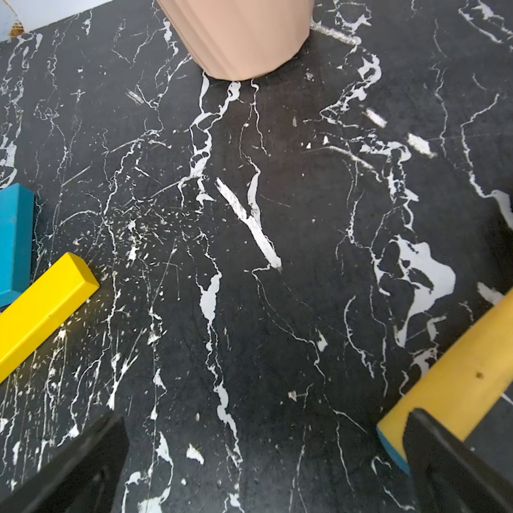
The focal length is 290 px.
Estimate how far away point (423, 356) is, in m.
0.14
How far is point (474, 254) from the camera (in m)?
0.16
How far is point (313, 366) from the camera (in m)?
0.15
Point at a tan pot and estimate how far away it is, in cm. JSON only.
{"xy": [243, 38], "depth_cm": 19.8}
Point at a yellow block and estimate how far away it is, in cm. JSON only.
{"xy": [12, 337], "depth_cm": 18.3}
